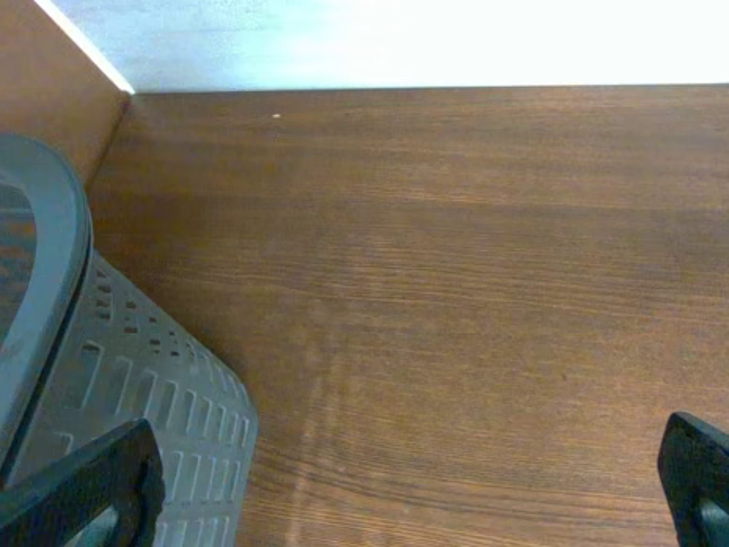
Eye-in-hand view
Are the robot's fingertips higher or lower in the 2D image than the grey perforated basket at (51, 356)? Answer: lower
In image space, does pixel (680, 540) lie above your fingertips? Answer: no
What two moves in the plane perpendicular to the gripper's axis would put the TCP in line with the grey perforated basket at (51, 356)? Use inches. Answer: left 4.8 in, down 1.2 in
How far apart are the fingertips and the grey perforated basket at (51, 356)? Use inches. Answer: around 5.7 in
